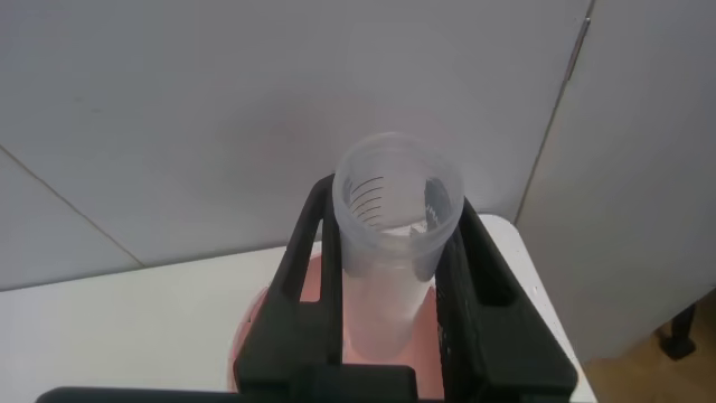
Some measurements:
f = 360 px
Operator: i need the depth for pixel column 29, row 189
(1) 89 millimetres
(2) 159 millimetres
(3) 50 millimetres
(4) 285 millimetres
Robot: (4) 285 millimetres
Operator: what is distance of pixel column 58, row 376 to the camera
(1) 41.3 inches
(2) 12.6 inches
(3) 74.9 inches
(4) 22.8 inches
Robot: (2) 12.6 inches
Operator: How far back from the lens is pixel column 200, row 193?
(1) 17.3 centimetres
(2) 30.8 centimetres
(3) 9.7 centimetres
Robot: (2) 30.8 centimetres
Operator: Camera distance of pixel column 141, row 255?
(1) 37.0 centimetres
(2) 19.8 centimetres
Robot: (1) 37.0 centimetres
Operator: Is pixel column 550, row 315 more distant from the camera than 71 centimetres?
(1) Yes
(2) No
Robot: (2) No
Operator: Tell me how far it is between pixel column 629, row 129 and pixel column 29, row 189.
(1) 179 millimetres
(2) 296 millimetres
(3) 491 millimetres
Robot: (3) 491 millimetres
